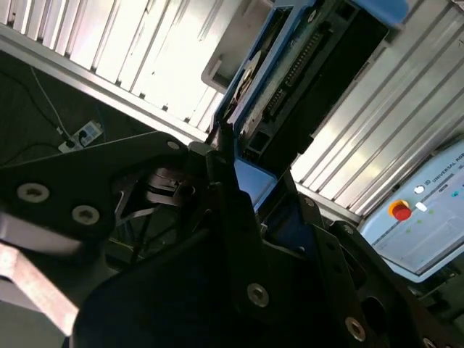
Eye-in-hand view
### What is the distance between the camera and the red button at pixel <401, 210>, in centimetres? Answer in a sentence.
In this image, the depth of the red button at pixel <401, 210> is roughly 51.2 cm.

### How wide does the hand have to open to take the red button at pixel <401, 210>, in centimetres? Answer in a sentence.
The true width of the red button at pixel <401, 210> is 3.9 cm.

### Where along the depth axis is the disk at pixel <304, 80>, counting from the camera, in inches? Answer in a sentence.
The disk at pixel <304, 80> is at a depth of 4.1 in.

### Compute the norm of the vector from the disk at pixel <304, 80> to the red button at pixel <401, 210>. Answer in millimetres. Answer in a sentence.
Measured in 3D, the distance from the disk at pixel <304, 80> to the red button at pixel <401, 210> is 504 mm.

